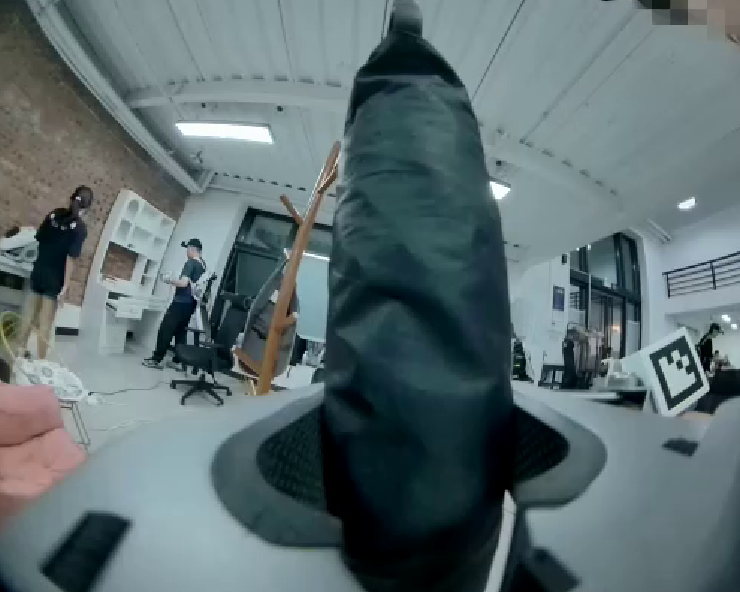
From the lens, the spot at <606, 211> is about 1.53m away.
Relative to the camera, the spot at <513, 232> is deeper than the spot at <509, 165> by 1.08m.
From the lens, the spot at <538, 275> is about 3.07m away.
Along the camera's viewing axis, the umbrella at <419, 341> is 0.07m out.
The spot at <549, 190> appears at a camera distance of 1.66m.
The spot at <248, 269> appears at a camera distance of 3.16m.
